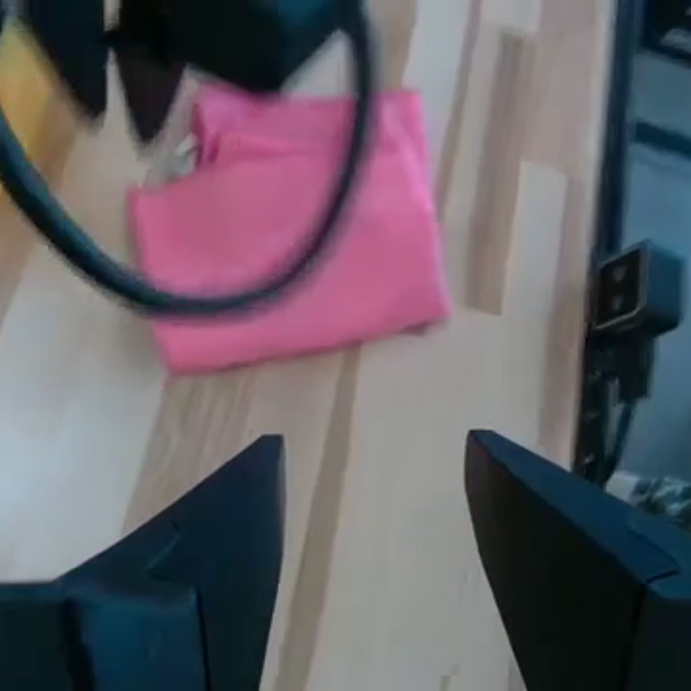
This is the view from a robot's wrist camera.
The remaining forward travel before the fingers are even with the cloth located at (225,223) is 251 millimeters.
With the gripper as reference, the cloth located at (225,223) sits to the left.
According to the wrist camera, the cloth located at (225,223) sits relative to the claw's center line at 5 millimeters up.
